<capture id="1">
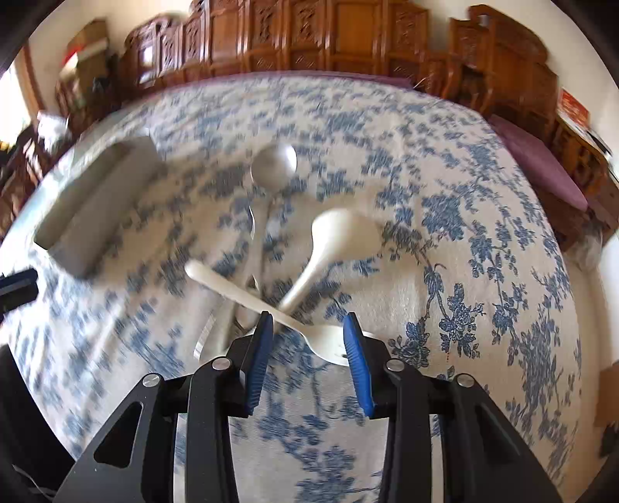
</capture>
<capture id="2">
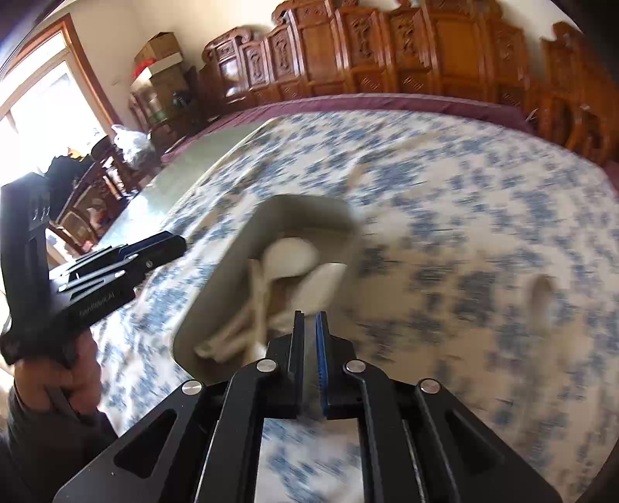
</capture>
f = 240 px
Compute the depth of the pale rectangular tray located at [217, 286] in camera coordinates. Approx. 22.9 cm.
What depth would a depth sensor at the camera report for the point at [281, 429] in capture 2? Approx. 16.6 cm.
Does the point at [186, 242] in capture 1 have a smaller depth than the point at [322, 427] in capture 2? No.
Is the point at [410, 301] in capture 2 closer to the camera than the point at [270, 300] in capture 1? No.
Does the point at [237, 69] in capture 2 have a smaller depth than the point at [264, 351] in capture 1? No.
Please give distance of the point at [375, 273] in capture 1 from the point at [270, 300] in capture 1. Approx. 7.9 cm.
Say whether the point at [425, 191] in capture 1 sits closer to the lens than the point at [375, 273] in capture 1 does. No.
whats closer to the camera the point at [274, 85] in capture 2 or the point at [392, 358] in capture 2 The point at [392, 358] in capture 2.
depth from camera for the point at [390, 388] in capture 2 Approx. 6.6 cm.
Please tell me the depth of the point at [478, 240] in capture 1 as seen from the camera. Approx. 18.7 cm.
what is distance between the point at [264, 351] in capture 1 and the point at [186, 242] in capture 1 Approx. 15.0 cm.
